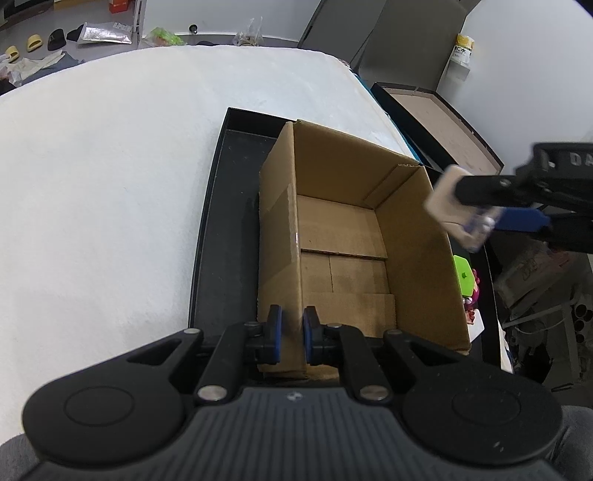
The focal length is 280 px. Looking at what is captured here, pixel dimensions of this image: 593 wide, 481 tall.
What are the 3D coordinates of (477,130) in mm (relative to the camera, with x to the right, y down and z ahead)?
(631, -399, 726)

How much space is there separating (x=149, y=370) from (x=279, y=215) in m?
0.138

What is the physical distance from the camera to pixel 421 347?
0.260ft

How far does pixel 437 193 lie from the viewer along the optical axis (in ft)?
0.526

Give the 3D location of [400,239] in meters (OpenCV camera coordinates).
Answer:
(0.113, -0.007, 0.275)

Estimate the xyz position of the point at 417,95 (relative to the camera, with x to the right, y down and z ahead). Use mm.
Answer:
(376, -459, 681)

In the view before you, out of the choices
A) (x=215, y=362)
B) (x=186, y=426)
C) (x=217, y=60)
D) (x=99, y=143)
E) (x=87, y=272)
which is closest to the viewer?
(x=186, y=426)

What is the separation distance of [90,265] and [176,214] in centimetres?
9.9

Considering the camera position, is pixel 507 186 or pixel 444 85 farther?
pixel 444 85

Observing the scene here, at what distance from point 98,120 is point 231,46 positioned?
298 mm

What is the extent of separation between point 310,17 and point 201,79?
4.449 feet

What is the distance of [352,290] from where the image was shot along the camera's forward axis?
26.1cm

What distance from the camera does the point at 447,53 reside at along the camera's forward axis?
2.133 feet

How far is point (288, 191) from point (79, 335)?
0.209 metres

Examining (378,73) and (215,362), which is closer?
(215,362)

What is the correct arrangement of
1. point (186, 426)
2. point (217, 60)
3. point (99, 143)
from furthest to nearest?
point (217, 60), point (99, 143), point (186, 426)

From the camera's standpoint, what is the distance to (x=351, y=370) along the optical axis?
69 mm

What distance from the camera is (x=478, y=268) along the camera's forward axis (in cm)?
37.2

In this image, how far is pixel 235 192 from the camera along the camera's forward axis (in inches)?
11.15

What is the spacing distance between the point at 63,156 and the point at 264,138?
254 millimetres

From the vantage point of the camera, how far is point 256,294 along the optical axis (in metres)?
0.245

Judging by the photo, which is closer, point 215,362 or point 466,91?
point 215,362

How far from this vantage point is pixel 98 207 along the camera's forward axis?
22.1 cm
